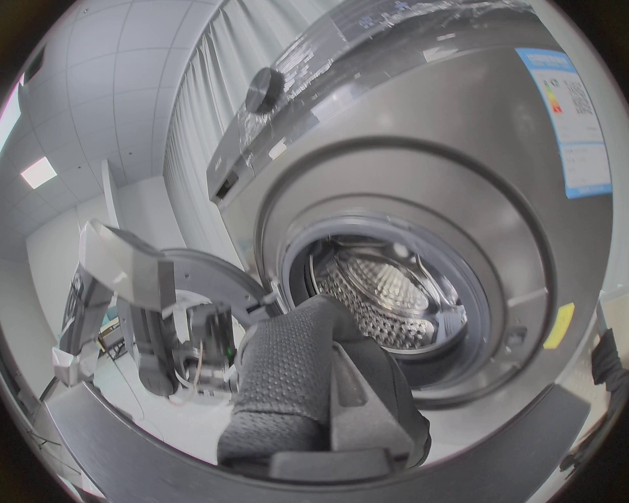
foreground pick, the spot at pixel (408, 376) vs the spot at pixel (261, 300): spot at pixel (408, 376)
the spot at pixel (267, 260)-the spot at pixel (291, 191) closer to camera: spot at pixel (291, 191)
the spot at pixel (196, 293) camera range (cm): 29.6
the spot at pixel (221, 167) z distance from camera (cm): 28.2
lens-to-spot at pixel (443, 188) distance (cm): 10.8
